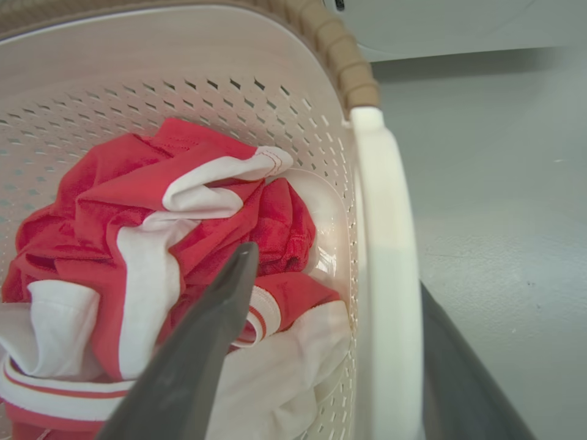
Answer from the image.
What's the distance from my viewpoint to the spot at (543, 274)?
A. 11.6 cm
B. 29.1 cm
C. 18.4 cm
C.
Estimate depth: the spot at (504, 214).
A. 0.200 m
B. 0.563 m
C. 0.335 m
A.
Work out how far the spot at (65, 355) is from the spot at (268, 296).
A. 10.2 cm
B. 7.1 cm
A.
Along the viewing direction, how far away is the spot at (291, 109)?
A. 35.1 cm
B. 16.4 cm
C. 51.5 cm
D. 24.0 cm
B.
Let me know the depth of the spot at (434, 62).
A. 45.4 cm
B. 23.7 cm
B.
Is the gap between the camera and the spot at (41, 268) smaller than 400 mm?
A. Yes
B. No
A.
